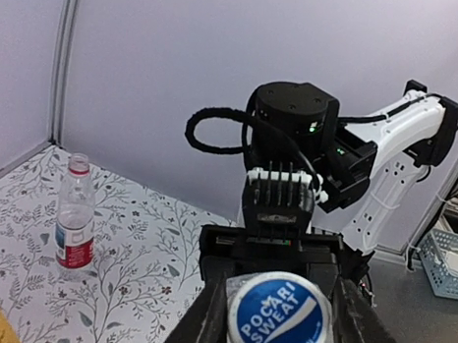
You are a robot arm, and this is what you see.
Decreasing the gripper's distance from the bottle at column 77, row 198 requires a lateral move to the left.
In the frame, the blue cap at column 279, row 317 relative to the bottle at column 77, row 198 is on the right.
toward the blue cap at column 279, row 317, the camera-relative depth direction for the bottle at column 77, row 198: closer
